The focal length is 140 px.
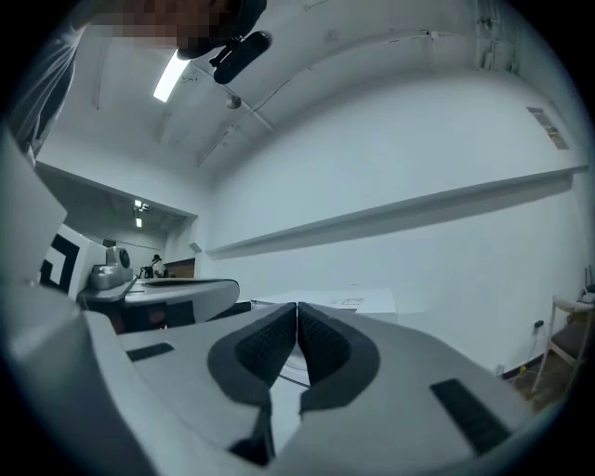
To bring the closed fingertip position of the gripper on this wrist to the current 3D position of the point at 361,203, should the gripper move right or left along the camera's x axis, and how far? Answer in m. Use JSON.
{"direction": "right", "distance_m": 0.414}

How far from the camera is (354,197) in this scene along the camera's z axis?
0.89 metres

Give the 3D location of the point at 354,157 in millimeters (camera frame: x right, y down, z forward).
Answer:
(421, -593, 930)

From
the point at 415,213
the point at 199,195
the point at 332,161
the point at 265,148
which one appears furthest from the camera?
the point at 199,195

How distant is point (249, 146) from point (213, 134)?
650 millimetres

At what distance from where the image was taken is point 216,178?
7.583 ft

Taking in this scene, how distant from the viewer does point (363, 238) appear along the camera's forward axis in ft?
3.06

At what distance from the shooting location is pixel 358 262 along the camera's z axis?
0.92 meters

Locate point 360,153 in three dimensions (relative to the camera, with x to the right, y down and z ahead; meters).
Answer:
(0.460, -0.617, 0.909)

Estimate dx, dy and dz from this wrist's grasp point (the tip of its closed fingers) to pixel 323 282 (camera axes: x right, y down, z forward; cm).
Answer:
(19.4, 29.7, 92.6)

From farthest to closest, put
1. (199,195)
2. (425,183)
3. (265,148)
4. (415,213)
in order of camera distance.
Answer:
(199,195) → (265,148) → (415,213) → (425,183)

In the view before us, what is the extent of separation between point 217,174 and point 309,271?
2.54 m

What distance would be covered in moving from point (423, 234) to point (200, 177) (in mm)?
3121

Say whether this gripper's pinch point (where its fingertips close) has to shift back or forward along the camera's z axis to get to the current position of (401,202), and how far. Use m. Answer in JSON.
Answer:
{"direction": "forward", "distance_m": 0.618}

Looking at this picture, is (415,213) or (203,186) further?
(203,186)

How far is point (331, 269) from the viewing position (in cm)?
101.9

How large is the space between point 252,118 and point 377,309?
216.6 cm

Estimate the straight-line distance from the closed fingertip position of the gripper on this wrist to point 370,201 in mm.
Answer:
898

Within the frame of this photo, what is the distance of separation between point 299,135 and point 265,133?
68.3 cm

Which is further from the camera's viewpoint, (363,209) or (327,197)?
(327,197)

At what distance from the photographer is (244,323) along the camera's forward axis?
0.241ft

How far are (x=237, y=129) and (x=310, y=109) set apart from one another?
973mm

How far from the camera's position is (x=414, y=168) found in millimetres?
683

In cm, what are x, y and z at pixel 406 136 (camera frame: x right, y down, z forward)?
(77.2, -71.6, 72.1)

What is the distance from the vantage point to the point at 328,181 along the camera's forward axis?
101.9 centimetres

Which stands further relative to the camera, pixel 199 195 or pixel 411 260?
pixel 199 195

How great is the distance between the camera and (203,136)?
1690 mm
